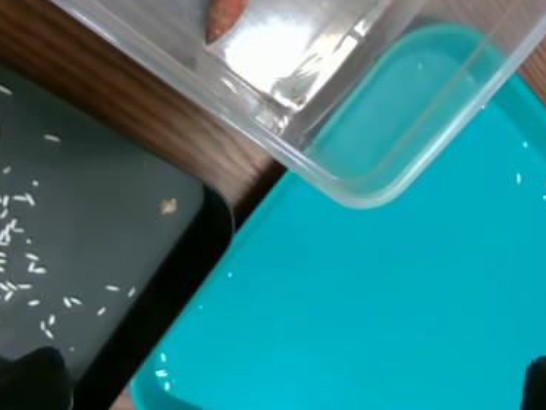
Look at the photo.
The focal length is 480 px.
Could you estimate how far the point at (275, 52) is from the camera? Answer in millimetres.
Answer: The point at (275, 52) sits about 241 millimetres away.
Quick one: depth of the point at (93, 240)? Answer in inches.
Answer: Roughly 10.2 inches.
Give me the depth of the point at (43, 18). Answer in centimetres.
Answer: Looks like 21.7 centimetres.
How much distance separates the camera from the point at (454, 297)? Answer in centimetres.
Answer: 33.8 centimetres.
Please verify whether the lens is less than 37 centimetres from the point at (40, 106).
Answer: yes
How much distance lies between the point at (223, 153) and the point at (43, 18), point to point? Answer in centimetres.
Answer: 10.3 centimetres
